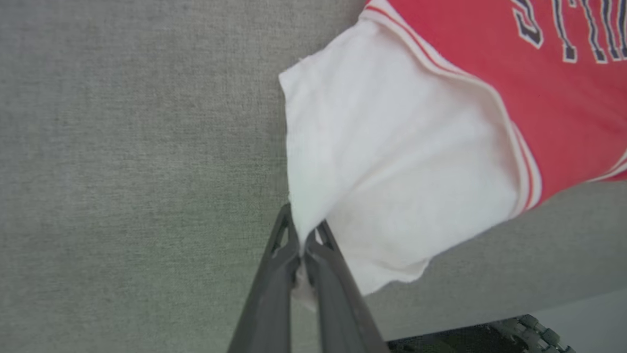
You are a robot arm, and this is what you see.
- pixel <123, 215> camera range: 11.4 cm.
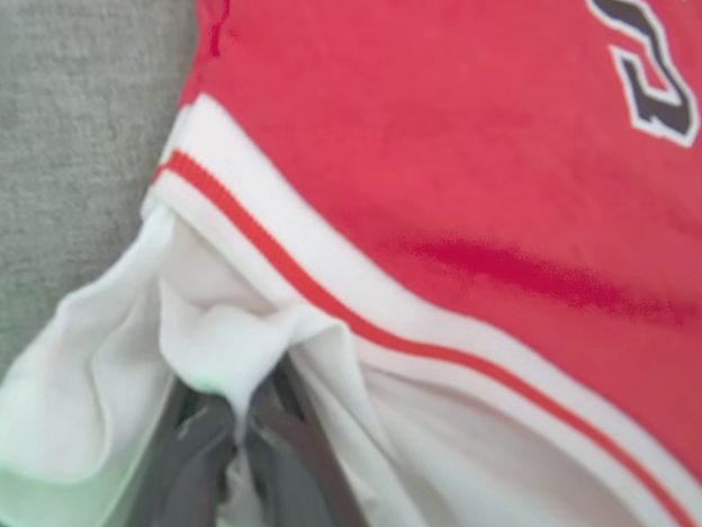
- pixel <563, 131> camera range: 13.3 cm.
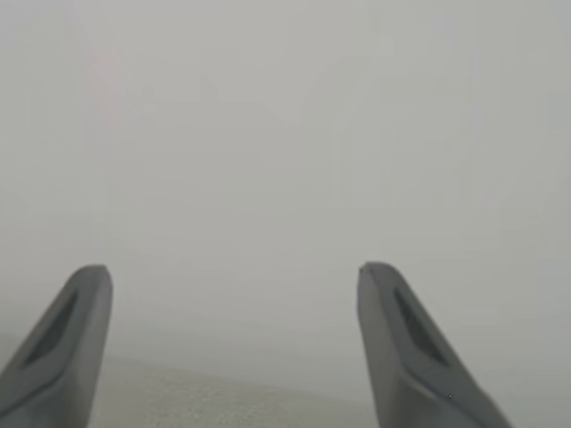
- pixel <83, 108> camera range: 57.6 cm.
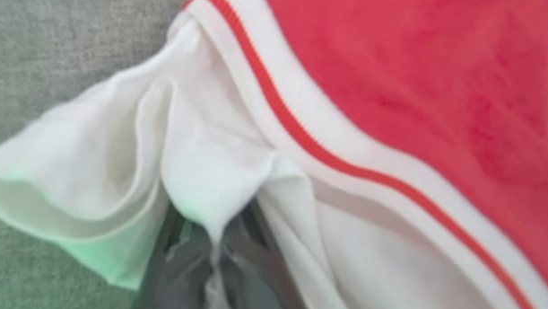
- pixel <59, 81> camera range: 8.3 cm.
